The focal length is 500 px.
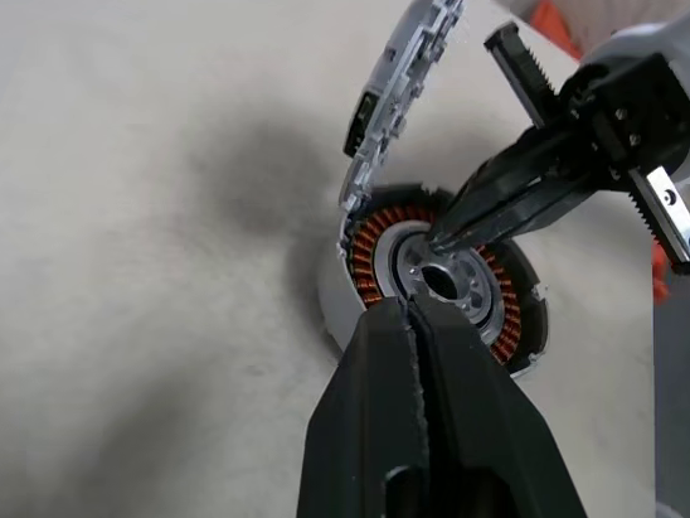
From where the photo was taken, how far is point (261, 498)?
13.7 cm

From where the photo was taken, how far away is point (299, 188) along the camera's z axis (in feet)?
0.696

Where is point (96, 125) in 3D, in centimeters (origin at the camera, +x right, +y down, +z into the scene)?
(-9.3, -5.0, 18.7)

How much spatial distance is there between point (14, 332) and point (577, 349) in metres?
0.226

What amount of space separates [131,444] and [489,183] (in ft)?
0.470

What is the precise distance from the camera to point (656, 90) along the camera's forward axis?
0.172m

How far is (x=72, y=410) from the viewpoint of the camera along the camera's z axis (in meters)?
0.129

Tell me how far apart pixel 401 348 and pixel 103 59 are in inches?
7.75

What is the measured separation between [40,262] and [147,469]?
0.229ft

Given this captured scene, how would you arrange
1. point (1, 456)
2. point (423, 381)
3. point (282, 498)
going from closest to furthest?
point (423, 381)
point (1, 456)
point (282, 498)

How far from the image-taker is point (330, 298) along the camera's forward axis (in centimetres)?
17.6

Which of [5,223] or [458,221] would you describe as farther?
[458,221]

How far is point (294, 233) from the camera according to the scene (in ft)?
0.646

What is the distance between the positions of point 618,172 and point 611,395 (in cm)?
10.8

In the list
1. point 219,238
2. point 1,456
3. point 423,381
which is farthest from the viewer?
point 219,238

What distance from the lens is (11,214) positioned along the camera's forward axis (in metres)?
0.153

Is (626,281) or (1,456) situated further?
(626,281)

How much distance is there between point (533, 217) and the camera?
0.186 metres

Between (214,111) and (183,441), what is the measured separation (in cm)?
14.1

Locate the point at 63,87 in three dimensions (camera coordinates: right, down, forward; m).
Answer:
(-0.107, -0.065, 0.190)

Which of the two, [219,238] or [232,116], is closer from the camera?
[219,238]

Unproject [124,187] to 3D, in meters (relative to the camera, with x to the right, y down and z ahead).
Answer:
(-0.078, -0.025, 0.177)

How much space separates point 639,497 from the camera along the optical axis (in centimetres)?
19.8
